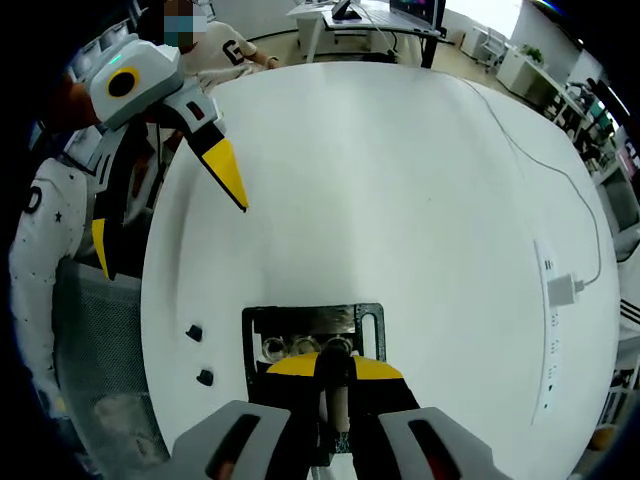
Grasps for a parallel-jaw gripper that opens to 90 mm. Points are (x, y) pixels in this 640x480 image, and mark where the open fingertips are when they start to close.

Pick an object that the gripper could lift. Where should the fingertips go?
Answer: [[202, 387], [212, 366]]

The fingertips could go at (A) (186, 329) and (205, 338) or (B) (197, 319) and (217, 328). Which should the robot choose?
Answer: A

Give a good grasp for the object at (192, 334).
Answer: [[183, 330], [208, 335]]

